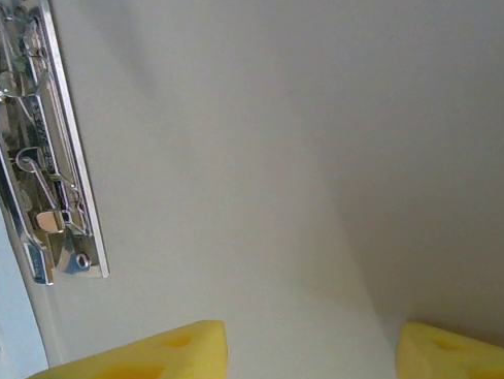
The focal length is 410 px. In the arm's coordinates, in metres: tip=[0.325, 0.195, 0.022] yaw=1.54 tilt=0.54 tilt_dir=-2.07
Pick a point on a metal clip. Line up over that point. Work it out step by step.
Metal clip: at (26, 111)
Spot straight below the gripper: (331, 321)
Gap right in the picture ≈ -0.112 m
Gap up in the picture ≈ 0.051 m
Picture right, in the arm's axes = (cos(yaw), sin(yaw)) = (cos(1.54), sin(1.54)) = (0.031, 1.000)
Picture up, in the arm's axes = (-sin(yaw), cos(yaw)) = (-1.000, 0.031)
Move = gap right × picture right + gap up × picture up = -0.112 × (0.031, 1.000) + 0.051 × (-1.000, 0.031) = (-0.054, -0.110) m
Goal = tip + move = (0.325, 0.195) + (-0.054, -0.110) = (0.271, 0.085) m
Length of the move = √((-0.054)² + (-0.110)²) = 0.123 m
Lined up before the move (within 0.02 m)? 0.123 ≥ 0.02, so no
